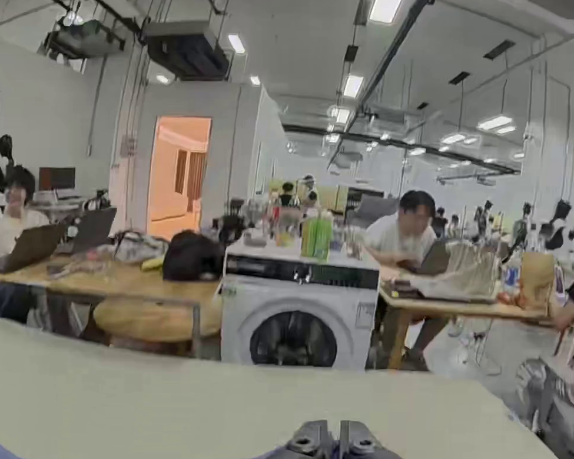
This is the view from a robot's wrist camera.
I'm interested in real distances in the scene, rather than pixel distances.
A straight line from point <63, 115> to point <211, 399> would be 5.96m long.
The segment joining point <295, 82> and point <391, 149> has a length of 2.98m.
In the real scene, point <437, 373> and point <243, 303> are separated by 1.62m, point to point.
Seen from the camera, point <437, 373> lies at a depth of 2.02m.
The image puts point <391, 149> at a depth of 7.91m.
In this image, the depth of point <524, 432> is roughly 0.59m.
